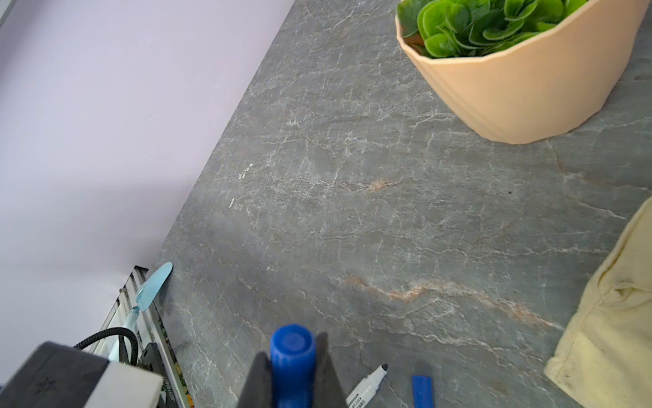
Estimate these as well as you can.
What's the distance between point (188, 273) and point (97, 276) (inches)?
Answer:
Approximately 10.2 in.
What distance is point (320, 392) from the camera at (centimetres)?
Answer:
Maybe 7.5 cm.
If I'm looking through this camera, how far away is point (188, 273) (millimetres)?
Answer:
511 mm from the camera.
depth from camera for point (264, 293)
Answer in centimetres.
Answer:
I'd estimate 38.7 cm.
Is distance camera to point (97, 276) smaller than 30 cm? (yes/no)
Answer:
no
